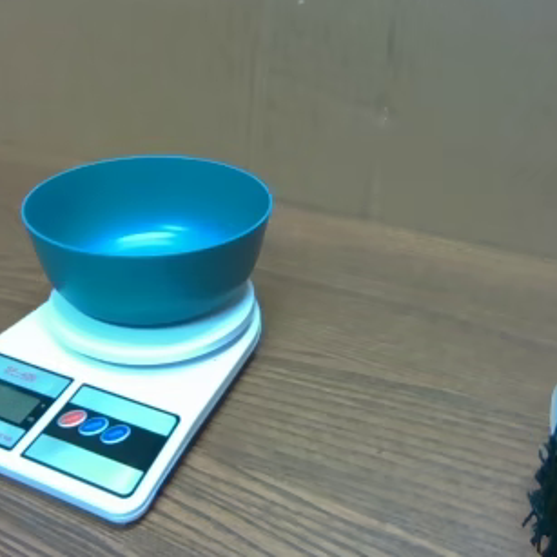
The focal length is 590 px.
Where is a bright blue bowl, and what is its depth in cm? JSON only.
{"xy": [146, 222], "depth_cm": 47.7}
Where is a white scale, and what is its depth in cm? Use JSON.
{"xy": [89, 394], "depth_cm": 34.2}
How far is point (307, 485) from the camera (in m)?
0.318
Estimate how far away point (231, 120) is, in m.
0.678
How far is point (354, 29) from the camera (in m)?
0.587
